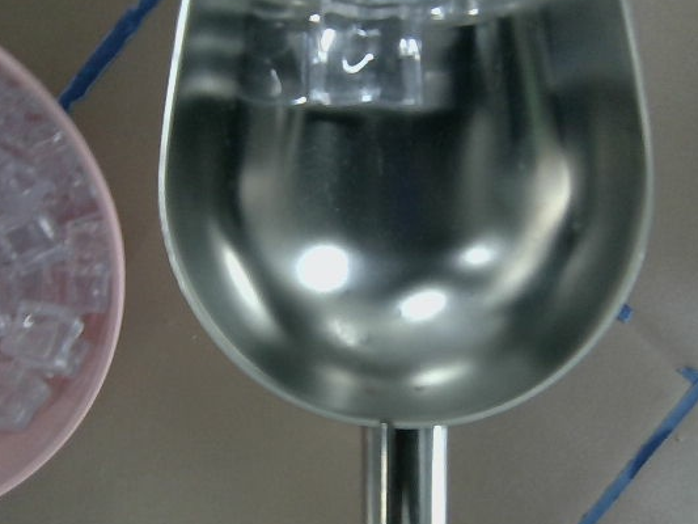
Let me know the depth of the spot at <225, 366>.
That's 13.2 in.
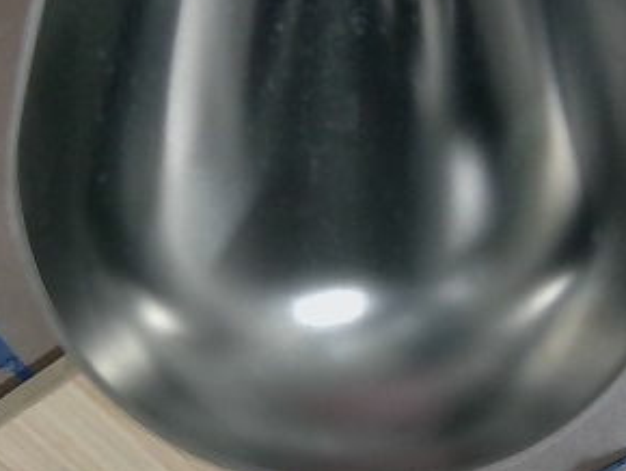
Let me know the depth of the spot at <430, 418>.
That's 4.1 in.
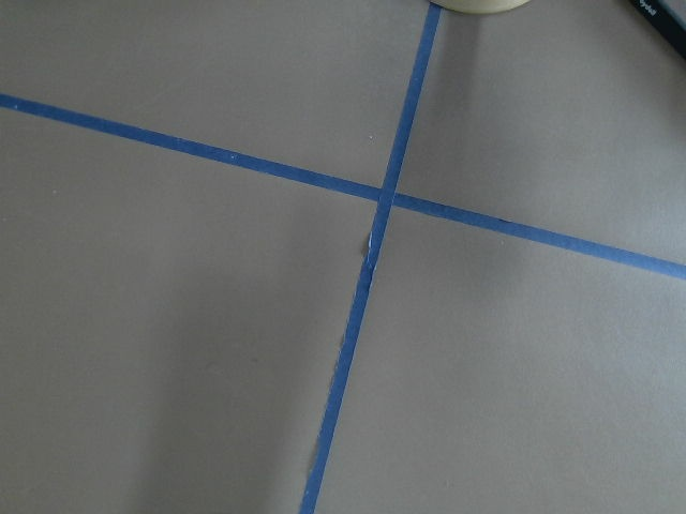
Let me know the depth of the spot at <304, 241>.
That's 14.2 in.
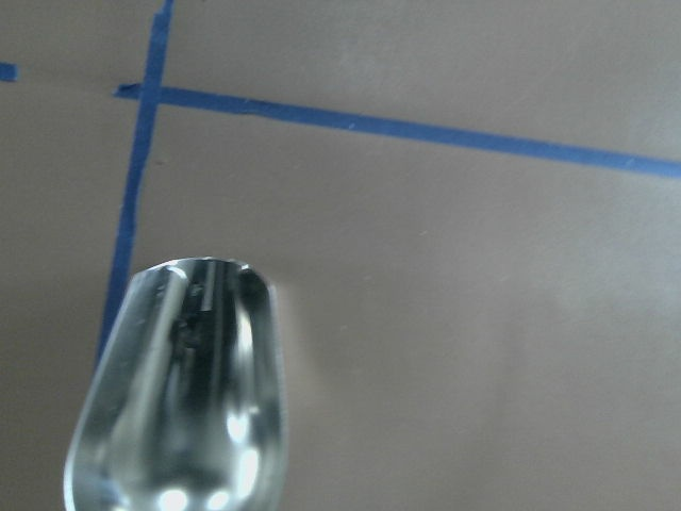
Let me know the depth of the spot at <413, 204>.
That's 11.5 in.
